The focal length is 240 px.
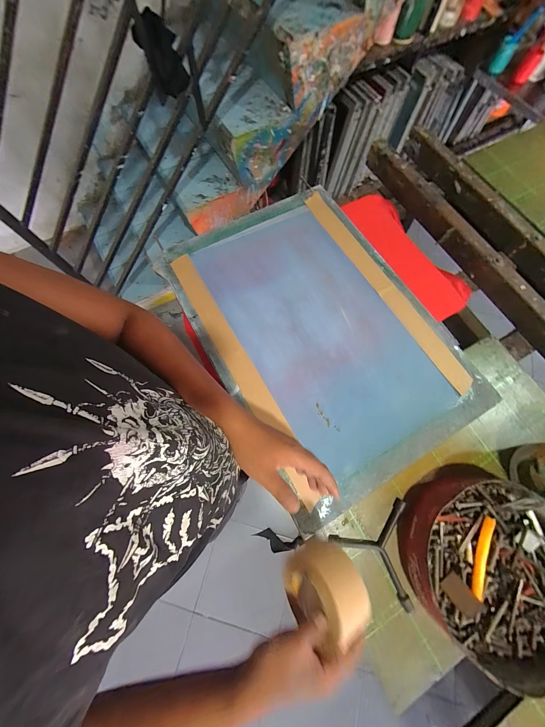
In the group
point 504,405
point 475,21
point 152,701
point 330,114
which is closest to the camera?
point 152,701

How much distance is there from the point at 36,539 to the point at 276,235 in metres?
0.637

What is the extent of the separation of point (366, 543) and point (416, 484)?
5.67 inches

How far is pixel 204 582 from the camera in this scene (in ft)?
3.829

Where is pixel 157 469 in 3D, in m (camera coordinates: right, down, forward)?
(-0.118, 0.109, 0.249)

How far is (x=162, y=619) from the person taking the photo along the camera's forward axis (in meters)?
1.088

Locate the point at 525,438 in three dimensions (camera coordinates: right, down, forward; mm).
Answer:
(517, 155, 494)

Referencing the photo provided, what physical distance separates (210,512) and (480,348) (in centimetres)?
64.5

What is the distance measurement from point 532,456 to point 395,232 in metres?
0.593

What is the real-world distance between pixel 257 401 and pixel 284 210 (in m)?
0.485

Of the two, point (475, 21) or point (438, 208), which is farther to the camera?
point (475, 21)

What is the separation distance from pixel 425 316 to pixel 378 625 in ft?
1.915

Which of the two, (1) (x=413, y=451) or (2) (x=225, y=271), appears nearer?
(1) (x=413, y=451)

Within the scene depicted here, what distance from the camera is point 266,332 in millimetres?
523

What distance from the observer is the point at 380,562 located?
1.384 feet

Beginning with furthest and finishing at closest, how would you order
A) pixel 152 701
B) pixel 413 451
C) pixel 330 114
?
1. pixel 330 114
2. pixel 413 451
3. pixel 152 701

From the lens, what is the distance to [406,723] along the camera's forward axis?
1.083 meters

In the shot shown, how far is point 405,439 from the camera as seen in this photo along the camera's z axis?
1.499 feet

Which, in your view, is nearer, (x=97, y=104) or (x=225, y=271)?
(x=225, y=271)

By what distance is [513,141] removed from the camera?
751 mm

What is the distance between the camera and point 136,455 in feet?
0.725

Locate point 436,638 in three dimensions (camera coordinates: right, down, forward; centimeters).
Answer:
(26.9, 45.3, 39.7)

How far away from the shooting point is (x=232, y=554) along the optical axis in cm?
122.4
